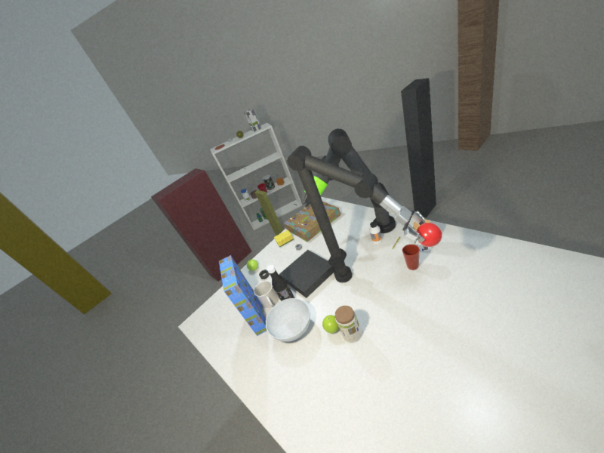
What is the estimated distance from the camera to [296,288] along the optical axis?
128.8 cm

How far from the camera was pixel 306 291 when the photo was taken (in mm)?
1249

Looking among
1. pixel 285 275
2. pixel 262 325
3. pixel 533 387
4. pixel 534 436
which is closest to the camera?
pixel 534 436

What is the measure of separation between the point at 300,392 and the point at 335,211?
36.88 inches

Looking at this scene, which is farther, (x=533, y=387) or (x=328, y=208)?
(x=328, y=208)

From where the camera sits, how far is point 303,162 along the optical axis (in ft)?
3.050

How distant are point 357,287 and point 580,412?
711 mm

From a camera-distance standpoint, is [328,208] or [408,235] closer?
[408,235]

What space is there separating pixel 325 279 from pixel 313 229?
0.342 metres

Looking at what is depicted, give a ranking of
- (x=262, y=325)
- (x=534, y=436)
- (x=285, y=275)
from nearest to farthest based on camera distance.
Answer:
(x=534, y=436) < (x=262, y=325) < (x=285, y=275)

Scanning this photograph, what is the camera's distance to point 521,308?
3.103 feet

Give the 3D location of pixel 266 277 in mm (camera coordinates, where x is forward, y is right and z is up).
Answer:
(1442, -175, -255)

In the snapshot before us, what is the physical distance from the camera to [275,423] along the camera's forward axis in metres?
0.913

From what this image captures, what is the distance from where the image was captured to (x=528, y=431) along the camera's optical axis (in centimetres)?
71.6

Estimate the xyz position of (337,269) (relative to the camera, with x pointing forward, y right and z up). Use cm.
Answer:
(123.7, 15.4, -18.3)

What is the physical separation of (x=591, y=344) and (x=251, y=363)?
1065 mm

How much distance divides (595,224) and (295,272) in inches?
80.89

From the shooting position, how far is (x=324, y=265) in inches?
52.16

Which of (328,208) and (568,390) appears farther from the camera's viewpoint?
(328,208)

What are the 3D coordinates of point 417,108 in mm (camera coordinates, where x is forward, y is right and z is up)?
(1921, 771, 787)

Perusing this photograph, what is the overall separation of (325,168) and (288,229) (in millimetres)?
791

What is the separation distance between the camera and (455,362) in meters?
0.884

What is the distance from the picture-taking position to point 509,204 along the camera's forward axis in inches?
89.77
